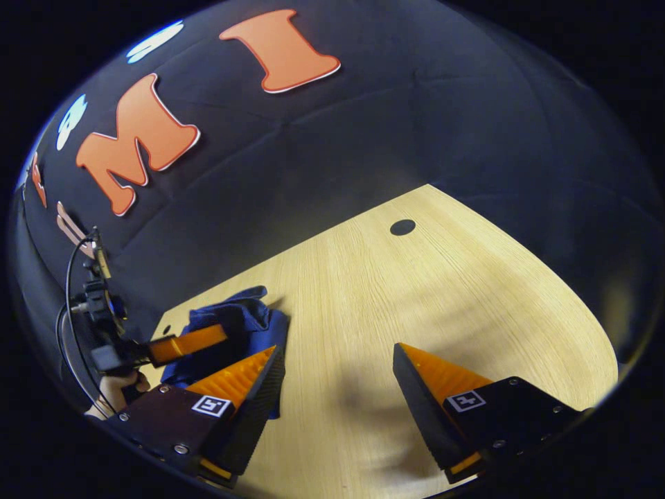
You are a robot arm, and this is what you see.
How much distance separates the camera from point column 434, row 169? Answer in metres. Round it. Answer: 0.48 m
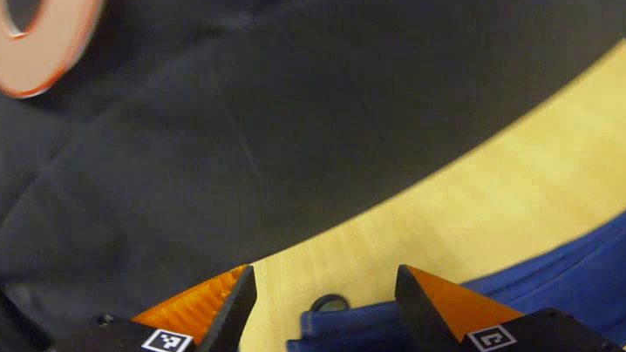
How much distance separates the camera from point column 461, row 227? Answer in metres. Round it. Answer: 0.31 m
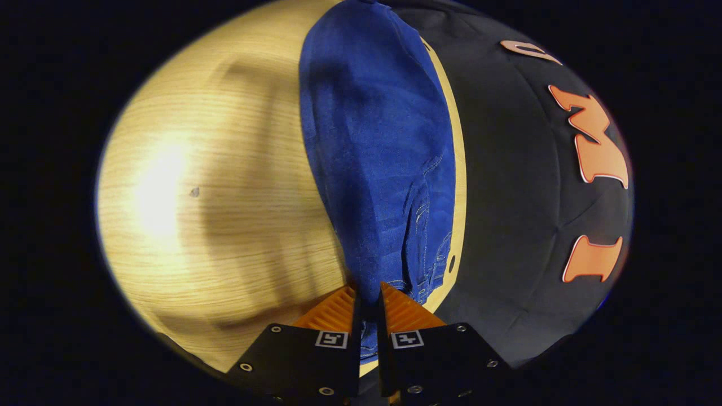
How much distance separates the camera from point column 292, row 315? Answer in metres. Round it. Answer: 0.09 m
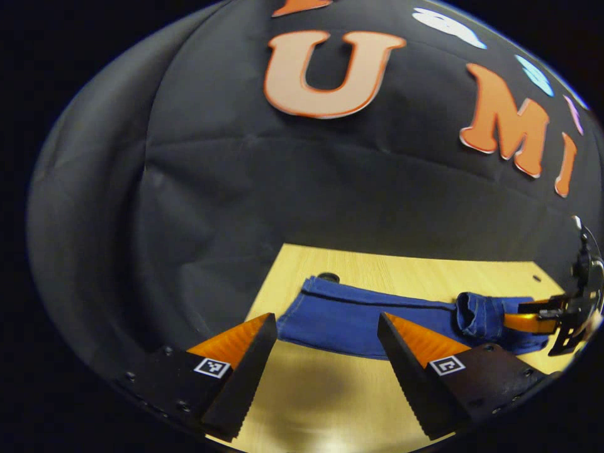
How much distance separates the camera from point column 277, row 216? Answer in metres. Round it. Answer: 0.58 m
